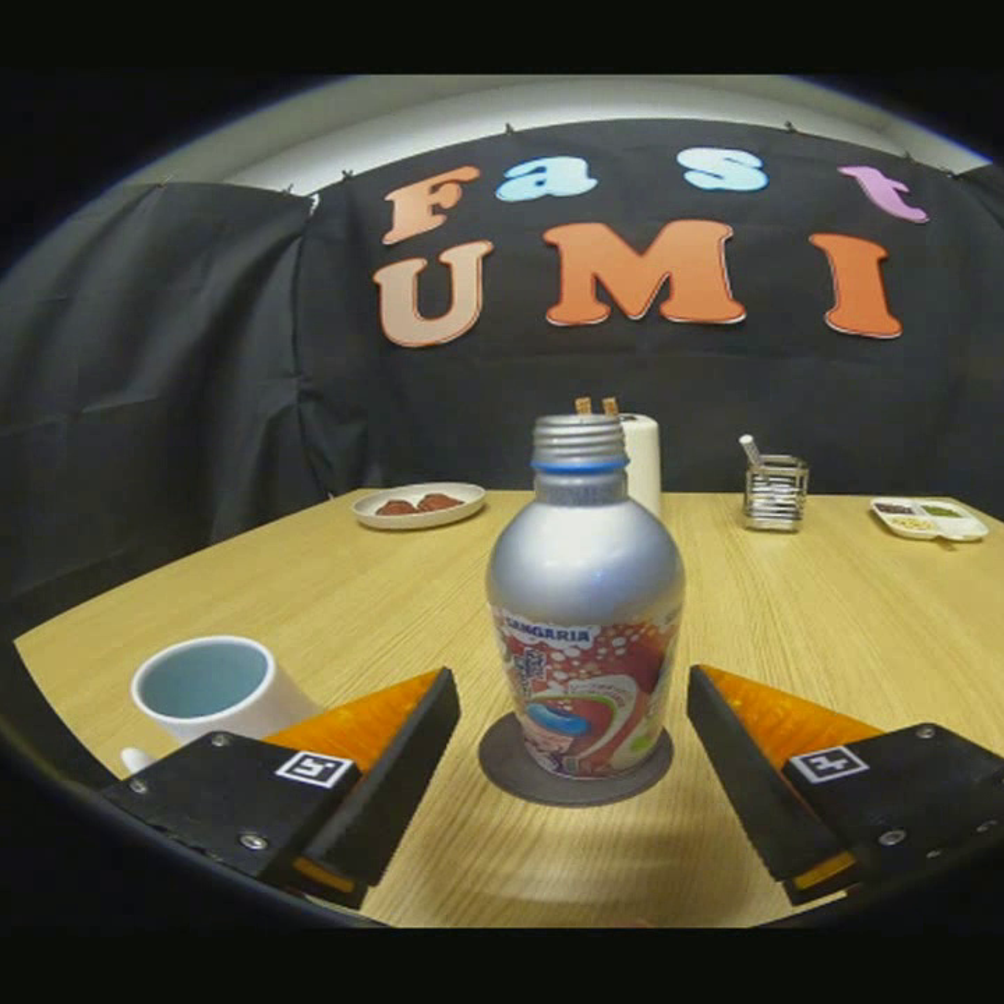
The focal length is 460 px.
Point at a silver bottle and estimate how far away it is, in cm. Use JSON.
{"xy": [584, 601], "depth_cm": 14.2}
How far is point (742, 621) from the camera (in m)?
0.360
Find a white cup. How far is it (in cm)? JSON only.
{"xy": [211, 688], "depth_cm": 17.6}
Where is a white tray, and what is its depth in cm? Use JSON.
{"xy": [930, 520], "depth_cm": 48.5}
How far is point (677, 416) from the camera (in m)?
0.781
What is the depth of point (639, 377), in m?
0.773
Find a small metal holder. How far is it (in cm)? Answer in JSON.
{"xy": [773, 492], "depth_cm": 54.1}
